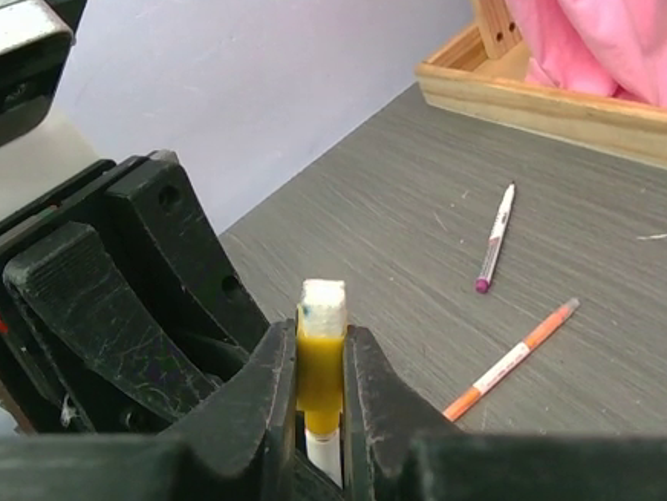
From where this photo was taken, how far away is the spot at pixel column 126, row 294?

Approx. 15.6 cm.

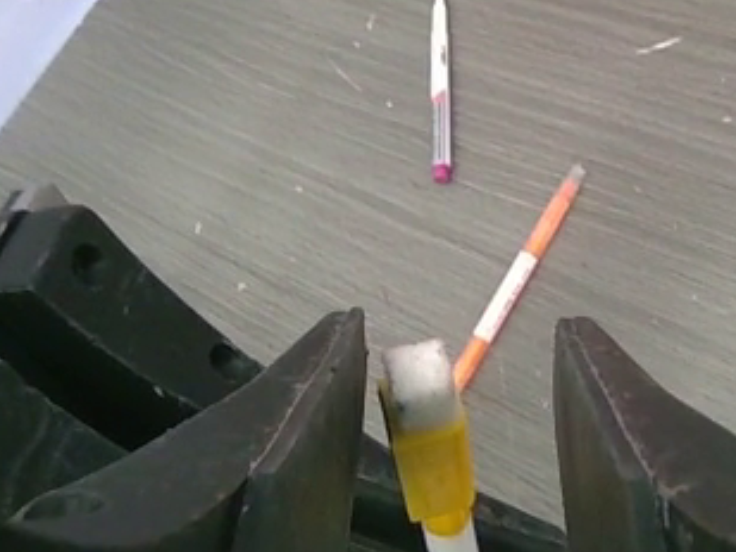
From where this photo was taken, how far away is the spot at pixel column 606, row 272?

Approx. 44.9 cm.

